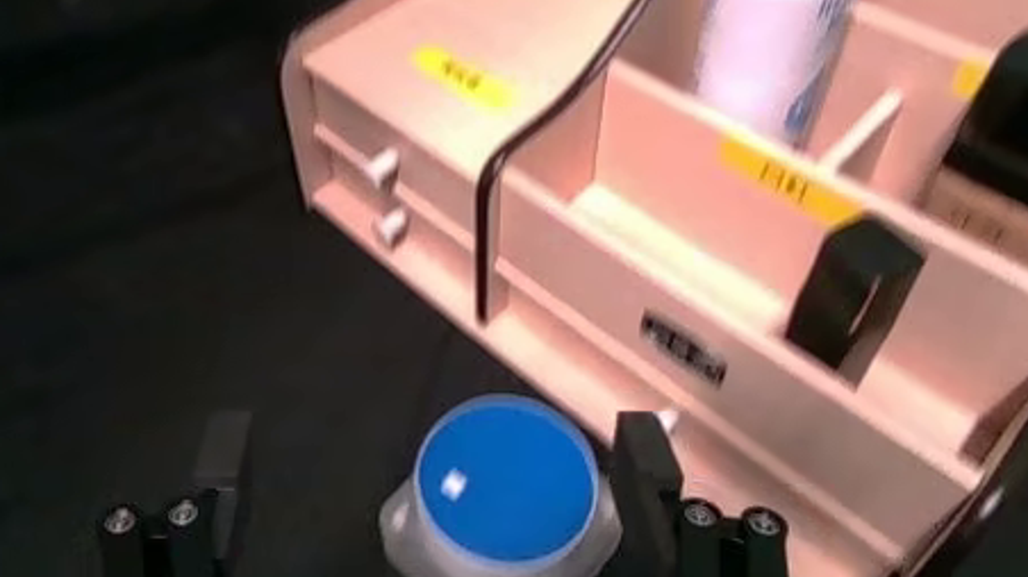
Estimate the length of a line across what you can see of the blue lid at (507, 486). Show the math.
True size ~ 5.1 cm
Edge pixels: (507, 396), (507, 562)
Apparent size = 562 - 396 = 166 px
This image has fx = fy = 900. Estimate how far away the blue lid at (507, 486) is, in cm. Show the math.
Distance = focal length * true size / apparent size = 900 * 5.1 / 166 = 27.7 cm
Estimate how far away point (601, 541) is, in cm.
27.1
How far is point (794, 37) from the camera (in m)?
0.278
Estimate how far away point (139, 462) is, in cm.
33.6
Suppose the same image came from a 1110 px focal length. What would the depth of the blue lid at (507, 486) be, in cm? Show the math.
Distance = focal length * true size / apparent size = 1110 * 5.1 / 166 = 34.1 cm
